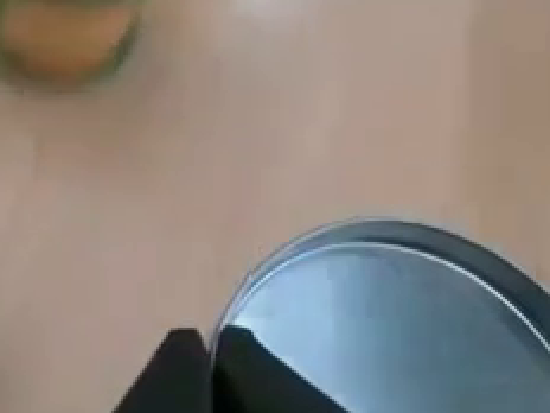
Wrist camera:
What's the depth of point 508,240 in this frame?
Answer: 28 centimeters
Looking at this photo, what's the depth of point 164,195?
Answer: 24 centimeters
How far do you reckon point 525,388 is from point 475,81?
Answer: 19 centimeters
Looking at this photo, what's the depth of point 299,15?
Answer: 30 centimeters
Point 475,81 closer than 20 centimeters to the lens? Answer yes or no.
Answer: no
